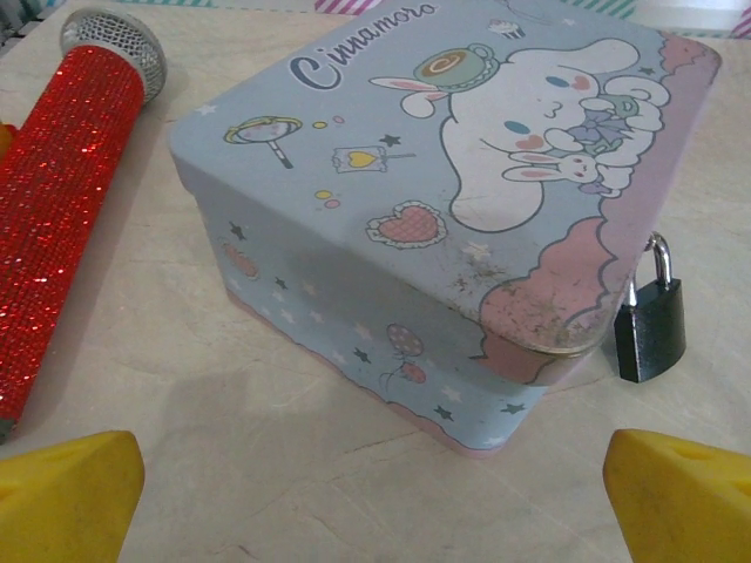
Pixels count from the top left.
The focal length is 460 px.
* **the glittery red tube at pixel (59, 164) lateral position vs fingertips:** 125 millimetres left
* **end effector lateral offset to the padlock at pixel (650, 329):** 97 millimetres right
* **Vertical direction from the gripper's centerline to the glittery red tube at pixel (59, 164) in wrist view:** Up
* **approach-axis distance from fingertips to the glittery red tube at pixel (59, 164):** 118 millimetres
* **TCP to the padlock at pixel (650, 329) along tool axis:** 67 millimetres
